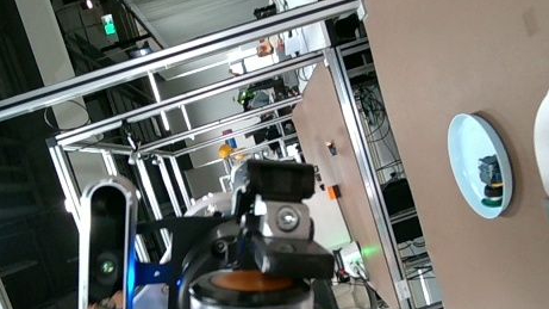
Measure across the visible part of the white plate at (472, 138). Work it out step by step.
Real span ≈ 17.5 cm
Edge pixels: (464, 115), (497, 215)
Span in the image = √((497 - 464)² + (215 - 115)²) = 105 px
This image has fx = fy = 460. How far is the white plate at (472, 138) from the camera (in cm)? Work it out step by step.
Depth = focal length · real span / span in the image = 460 · 17.5 / 105 = 76.7 cm
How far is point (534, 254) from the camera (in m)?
0.710
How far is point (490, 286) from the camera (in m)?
0.924
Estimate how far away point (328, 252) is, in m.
0.145
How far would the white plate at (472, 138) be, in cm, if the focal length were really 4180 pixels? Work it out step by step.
Depth = focal length · real span / span in the image = 4180 · 17.5 / 105 = 696.7 cm
